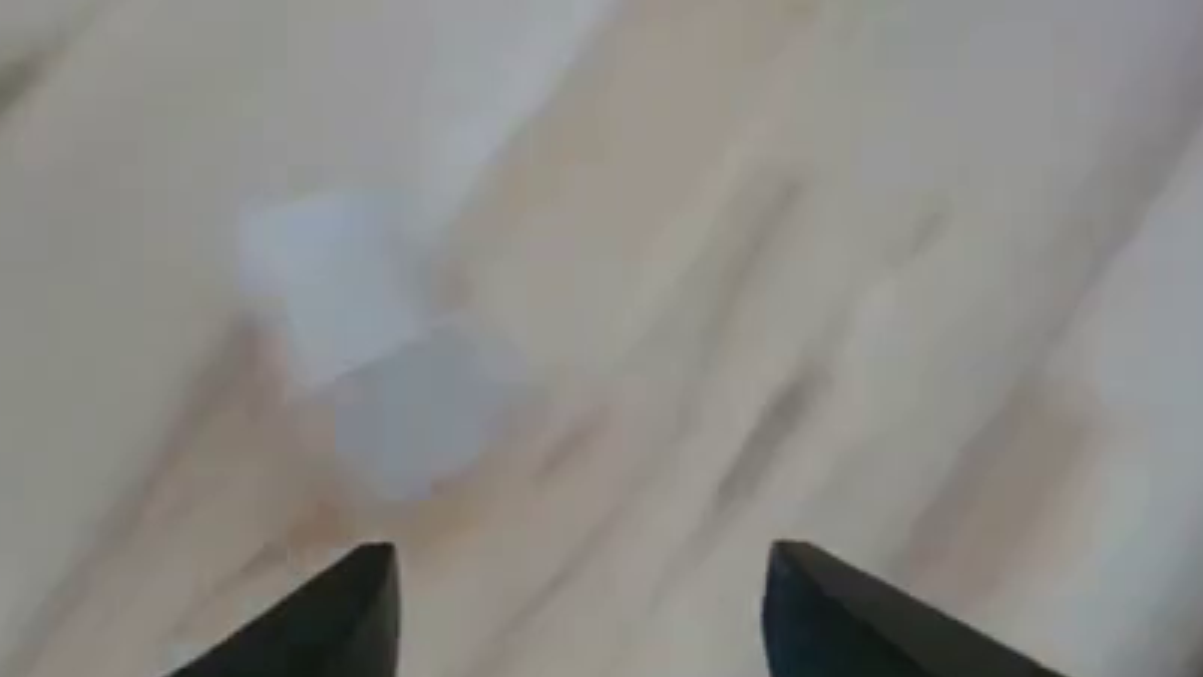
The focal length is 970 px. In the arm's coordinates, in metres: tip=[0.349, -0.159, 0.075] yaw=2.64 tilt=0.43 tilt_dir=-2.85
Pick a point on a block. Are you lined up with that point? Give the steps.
Block: pixel (375, 354)
Going straight down, the gripper lands at: (419, 494)
Error right in the image ~ -0.008 m
Error up in the image ~ 0.027 m
Image right, in the arm's axes = (cos(yaw), sin(yaw)) = (cos(2.64), sin(2.64)) = (-0.877, 0.481)
Image up, in the arm's axes = (-sin(yaw), cos(yaw)) = (-0.481, -0.877)
Move = error right * image right + error up * image up = -0.008 * (-0.877, 0.481) + 0.027 * (-0.481, -0.877) = (-0.006, -0.028) m
Target = tip + move = (0.349, -0.159) + (-0.006, -0.028) = (0.343, -0.187) m
Distance to move = sqrt((-0.006)**2 + (-0.028)**2) = 0.029 m
Lined up (within 0.02 m)? 0.029 >= 0.02, so no
